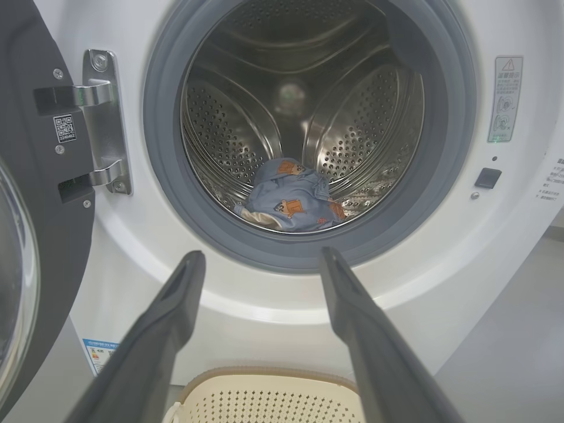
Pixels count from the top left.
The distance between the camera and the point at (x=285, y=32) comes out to 46 cm.
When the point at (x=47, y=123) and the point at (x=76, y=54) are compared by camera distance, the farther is the point at (x=76, y=54).
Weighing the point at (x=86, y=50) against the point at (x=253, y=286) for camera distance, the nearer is the point at (x=86, y=50).
